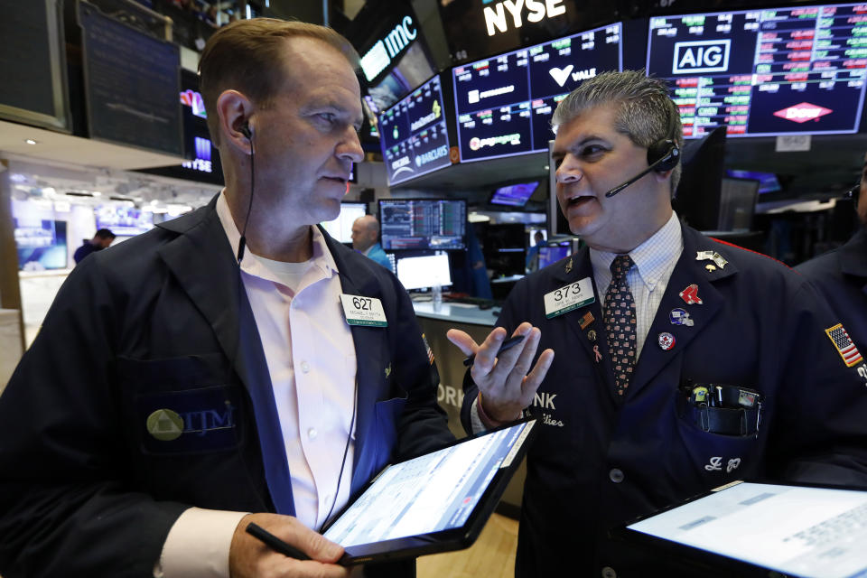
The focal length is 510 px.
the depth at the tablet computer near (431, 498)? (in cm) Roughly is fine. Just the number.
56
